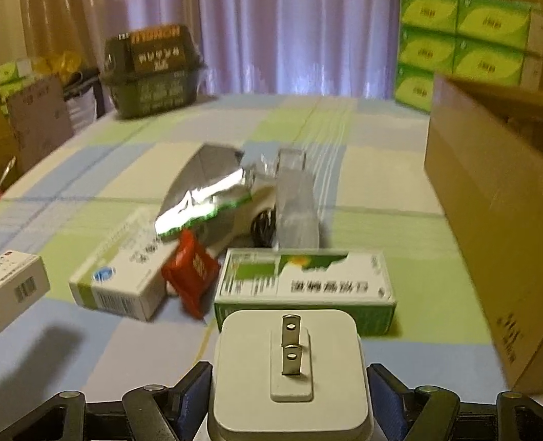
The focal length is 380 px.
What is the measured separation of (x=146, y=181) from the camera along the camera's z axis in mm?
470

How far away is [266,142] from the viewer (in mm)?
552

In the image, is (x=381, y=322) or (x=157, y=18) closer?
(x=381, y=322)

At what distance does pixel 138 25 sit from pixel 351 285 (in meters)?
1.657

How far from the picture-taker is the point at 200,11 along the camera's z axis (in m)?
1.419

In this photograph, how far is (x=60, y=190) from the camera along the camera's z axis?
0.475 metres

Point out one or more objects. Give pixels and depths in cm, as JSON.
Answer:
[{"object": "green box", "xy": [306, 294], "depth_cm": 23.9}, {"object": "white plug adapter", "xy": [288, 385], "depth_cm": 11.2}]

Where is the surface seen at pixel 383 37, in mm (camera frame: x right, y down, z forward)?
(441, -765, 1398)

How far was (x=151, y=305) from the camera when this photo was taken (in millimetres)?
268

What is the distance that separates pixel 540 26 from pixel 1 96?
1718mm

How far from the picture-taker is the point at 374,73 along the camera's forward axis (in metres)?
1.495

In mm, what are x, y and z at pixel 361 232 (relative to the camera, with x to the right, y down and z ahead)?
(83, 11, 351)

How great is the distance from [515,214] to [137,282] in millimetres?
261

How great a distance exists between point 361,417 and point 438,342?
0.520ft

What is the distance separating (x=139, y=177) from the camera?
0.481 m

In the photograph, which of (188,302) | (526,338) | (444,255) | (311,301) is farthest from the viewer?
(444,255)

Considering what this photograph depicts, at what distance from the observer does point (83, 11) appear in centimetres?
147.7
